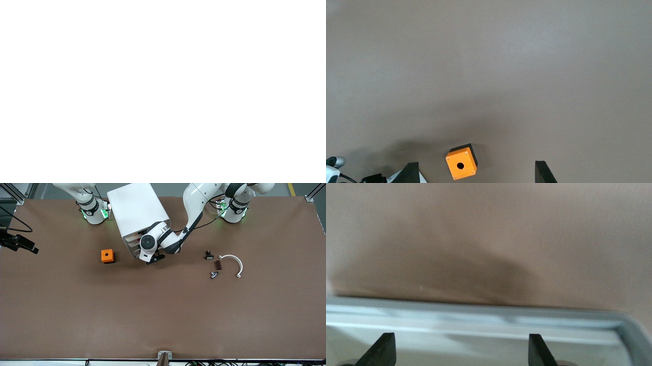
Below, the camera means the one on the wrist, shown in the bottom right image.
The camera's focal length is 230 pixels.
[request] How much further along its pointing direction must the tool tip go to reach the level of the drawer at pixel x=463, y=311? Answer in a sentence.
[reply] The forward offset of the drawer at pixel x=463, y=311 from the gripper's fingertips along the approach axis is 1.9 centimeters.
